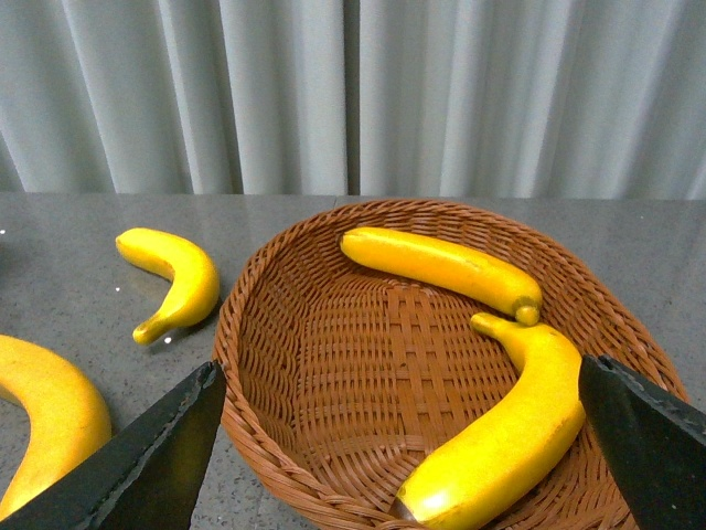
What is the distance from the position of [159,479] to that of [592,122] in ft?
2.257

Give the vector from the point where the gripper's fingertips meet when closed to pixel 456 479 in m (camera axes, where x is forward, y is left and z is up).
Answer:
(0.095, -0.038, -0.071)

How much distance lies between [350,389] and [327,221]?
166 millimetres

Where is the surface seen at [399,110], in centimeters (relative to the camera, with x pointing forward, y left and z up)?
(60.4, -6.4, 21.9)

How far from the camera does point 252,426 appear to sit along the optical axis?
20.0cm

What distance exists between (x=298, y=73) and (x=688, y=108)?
52.5cm

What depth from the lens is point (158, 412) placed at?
3.15 inches

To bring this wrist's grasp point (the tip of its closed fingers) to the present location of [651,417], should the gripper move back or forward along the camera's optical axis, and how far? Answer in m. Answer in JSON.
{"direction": "back", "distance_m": 0.020}

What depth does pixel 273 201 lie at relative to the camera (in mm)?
618

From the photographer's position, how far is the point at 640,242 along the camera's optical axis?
51.3 cm

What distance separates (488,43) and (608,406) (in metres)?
0.561

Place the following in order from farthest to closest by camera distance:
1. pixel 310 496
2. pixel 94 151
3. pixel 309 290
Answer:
pixel 94 151 > pixel 309 290 > pixel 310 496

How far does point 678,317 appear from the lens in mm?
383

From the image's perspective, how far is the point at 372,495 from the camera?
0.756 feet

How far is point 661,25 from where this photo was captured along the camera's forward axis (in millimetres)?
516

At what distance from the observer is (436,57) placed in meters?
0.570

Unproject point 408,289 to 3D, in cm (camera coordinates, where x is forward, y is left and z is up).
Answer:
(39.4, -4.9, -1.8)

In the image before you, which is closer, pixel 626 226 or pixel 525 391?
pixel 525 391

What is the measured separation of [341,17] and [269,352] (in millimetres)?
429

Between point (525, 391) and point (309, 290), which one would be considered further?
point (309, 290)

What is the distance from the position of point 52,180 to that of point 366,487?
681 mm

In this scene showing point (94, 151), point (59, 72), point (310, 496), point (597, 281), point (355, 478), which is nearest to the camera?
point (310, 496)

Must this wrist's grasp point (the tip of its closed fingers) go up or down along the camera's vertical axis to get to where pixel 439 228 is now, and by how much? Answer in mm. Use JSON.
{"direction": "up", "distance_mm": 63}

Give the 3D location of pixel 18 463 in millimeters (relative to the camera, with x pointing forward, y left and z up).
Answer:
(256, 198, -114)

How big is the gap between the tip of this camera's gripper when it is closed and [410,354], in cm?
23.0

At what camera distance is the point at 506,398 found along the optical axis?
9.71 inches
